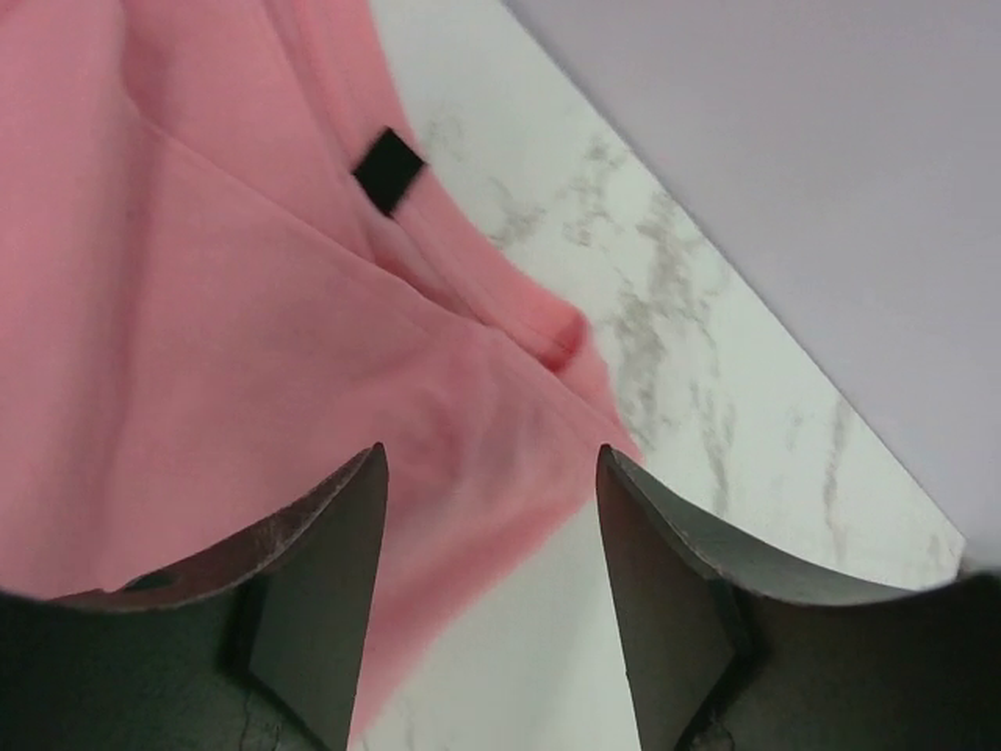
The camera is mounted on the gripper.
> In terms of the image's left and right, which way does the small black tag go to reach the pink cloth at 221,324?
left
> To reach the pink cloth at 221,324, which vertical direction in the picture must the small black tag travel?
down
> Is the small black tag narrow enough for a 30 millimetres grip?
yes
